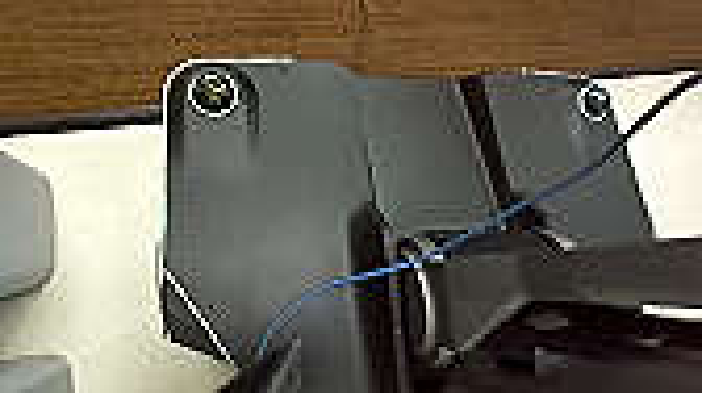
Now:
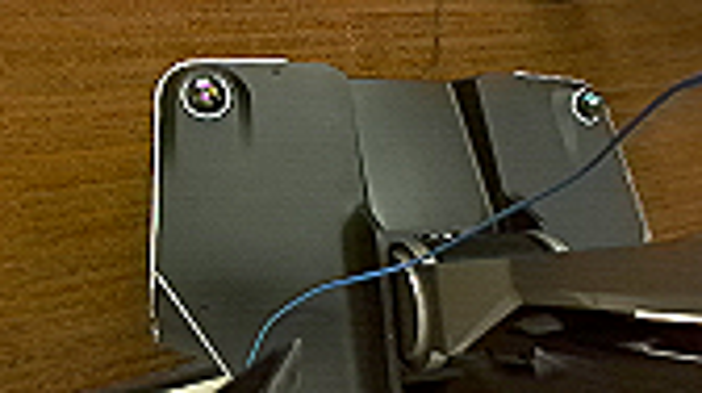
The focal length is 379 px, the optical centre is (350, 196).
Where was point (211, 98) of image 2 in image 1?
[218, 95]
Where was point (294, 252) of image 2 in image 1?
[302, 249]
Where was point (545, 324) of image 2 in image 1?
[553, 320]
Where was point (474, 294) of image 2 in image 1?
[483, 290]
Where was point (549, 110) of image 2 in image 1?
[556, 107]
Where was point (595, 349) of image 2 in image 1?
[606, 343]
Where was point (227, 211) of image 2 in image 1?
[235, 208]
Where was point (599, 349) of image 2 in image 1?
[610, 343]
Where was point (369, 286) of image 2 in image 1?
[378, 282]
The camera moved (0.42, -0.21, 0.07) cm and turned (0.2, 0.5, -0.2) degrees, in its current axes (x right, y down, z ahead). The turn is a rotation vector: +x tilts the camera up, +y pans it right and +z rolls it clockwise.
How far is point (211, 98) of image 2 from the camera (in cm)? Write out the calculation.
Match in image 1: (218, 95)
Lens distortion: small
Corrected for the turn = (218, 95) rotated by (-0.2, -0.5, 0.2) degrees = (215, 96)
Parallax in x = 215 - 211 = 4 px, too small to triangulate
Depth ≈ 41.6 cm
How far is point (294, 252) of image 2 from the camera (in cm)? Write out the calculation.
Match in image 1: (302, 249)
Lens distortion: small
Corrected for the turn = (302, 249) rotated by (-0.2, -0.5, 0.2) degrees = (298, 250)
Parallax in x = 298 - 294 = 4 px, too small to triangulate
Depth ≈ 40.2 cm
